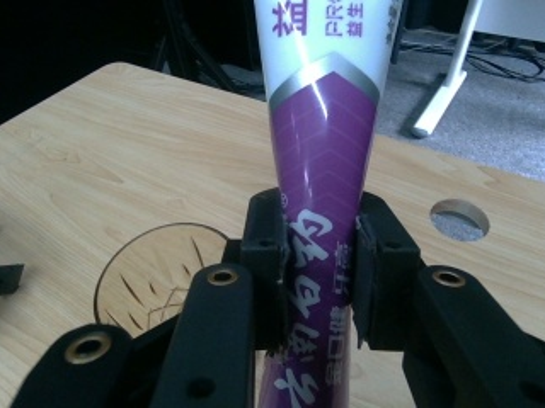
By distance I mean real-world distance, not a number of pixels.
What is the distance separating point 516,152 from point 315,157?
1.436 metres

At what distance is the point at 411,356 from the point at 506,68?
1933mm

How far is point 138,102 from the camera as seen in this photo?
20.03 inches

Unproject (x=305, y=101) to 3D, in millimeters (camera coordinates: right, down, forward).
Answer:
(7, -22, 80)

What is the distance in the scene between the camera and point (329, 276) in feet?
0.283

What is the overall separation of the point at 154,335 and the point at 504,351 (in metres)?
0.058

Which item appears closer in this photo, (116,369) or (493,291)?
(116,369)

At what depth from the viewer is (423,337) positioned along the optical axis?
0.072 m

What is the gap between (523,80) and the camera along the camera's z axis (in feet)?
5.050

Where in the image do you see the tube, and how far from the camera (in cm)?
(317, 170), 8.3 cm

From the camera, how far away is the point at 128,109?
49.7 centimetres

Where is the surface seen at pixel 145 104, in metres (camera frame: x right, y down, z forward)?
(-0.172, -0.135, 0.503)

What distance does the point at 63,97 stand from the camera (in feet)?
1.755

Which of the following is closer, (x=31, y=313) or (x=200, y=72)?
(x=31, y=313)

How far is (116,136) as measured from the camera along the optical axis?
45.7 centimetres

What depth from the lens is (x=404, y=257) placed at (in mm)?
74

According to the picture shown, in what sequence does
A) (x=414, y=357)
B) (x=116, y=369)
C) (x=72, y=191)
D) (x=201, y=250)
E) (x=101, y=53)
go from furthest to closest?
(x=101, y=53) > (x=72, y=191) > (x=201, y=250) > (x=414, y=357) > (x=116, y=369)

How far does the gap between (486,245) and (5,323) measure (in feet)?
1.304
